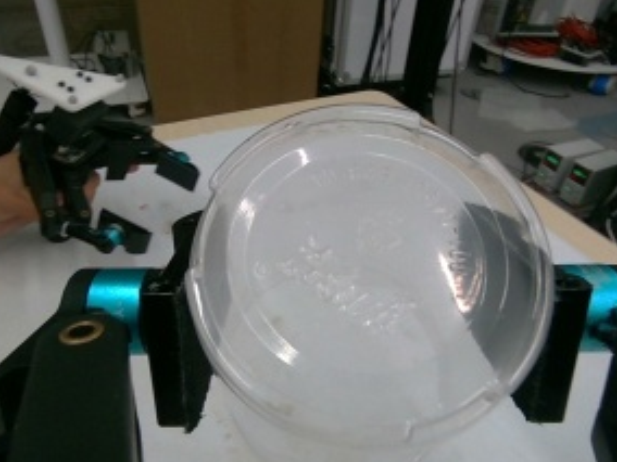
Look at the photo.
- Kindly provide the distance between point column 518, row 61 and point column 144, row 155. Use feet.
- 9.9 ft
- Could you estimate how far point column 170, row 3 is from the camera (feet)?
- 5.4 ft
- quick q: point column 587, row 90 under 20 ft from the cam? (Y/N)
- Y
